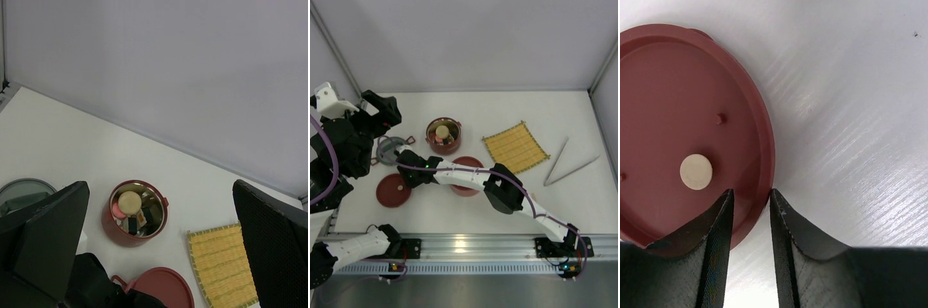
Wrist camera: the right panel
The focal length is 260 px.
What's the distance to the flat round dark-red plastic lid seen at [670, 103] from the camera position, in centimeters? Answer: Approximately 15.4 centimetres.
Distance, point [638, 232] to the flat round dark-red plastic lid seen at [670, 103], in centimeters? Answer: Just about 9.4 centimetres.
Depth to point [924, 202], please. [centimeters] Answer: Estimated at 13.7 centimetres.
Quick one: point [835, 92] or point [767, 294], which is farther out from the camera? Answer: Point [767, 294].
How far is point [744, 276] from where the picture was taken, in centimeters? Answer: Looks like 16.9 centimetres.
